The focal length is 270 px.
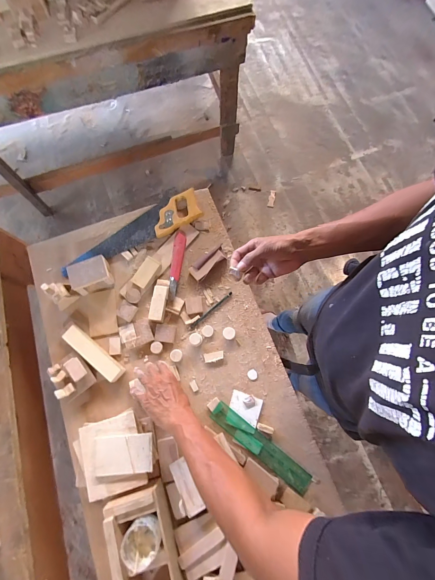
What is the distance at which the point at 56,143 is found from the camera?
1.775m

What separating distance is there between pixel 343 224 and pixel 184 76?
1157 millimetres

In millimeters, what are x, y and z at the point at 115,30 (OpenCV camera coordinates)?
(-364, -927, 951)

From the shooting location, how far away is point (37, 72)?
0.949 meters

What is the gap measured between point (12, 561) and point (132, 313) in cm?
54.0

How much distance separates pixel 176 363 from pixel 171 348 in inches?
1.42

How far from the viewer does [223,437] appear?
23.06 inches

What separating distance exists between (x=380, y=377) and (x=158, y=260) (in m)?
0.573

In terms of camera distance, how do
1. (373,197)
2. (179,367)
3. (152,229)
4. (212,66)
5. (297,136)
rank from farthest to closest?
(297,136)
(373,197)
(212,66)
(152,229)
(179,367)

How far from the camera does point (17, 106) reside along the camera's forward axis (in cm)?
103.3

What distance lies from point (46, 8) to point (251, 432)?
1490 mm

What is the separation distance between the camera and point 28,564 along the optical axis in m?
0.538

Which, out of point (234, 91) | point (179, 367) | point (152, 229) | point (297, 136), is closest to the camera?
point (179, 367)

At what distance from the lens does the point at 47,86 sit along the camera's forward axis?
100.1 centimetres

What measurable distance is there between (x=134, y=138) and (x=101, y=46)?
2.427 ft

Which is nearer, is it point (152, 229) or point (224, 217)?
point (152, 229)

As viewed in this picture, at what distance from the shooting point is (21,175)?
1609 mm

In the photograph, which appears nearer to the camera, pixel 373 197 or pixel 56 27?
pixel 56 27

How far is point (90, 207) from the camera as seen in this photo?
1.673m

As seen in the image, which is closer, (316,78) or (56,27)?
(56,27)

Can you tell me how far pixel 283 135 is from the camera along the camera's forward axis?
1697mm

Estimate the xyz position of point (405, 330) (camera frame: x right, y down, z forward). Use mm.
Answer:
(180, 39, 255)

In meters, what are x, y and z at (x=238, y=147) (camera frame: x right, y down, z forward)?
(0.132, -0.912, 1.701)
